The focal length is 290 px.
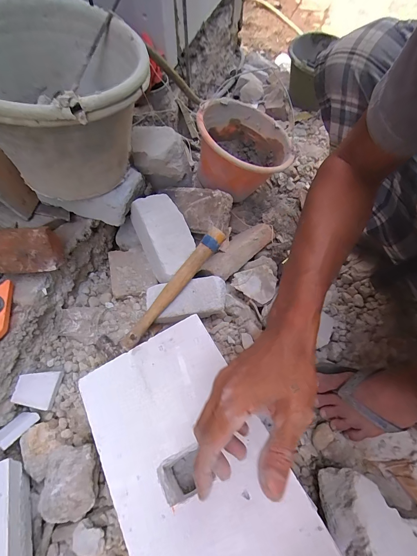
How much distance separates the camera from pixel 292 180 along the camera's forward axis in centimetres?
88.2

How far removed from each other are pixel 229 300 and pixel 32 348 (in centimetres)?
40.7

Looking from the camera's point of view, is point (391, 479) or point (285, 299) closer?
point (285, 299)

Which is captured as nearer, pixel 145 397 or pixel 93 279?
pixel 145 397

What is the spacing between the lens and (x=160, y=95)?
78.8 cm

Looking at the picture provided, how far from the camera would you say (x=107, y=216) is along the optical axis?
0.59m

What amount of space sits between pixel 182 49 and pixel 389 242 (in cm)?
84.3

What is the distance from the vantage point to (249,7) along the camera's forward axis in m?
1.99

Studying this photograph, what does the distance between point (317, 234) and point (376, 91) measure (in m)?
0.16

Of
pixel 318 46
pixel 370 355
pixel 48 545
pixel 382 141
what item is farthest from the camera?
pixel 318 46

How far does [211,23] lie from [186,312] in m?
1.11

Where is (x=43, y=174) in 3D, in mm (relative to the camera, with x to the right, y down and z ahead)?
(-270, -170, 471)

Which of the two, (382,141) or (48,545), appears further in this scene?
(48,545)

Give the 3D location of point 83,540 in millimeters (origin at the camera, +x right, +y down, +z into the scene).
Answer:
(-192, 401, 439)

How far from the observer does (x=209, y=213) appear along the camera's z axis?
0.66 m

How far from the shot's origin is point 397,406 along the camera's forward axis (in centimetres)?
47.7

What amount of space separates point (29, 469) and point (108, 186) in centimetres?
51.7

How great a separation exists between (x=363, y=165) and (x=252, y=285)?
35.3 cm

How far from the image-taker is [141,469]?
14.01 inches

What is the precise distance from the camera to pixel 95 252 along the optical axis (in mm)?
686

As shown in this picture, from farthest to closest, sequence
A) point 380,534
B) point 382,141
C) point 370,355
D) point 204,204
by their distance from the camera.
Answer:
point 204,204
point 370,355
point 380,534
point 382,141

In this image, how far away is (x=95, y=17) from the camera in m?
0.47

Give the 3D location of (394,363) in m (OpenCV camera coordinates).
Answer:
(0.369, 0.170, 0.568)
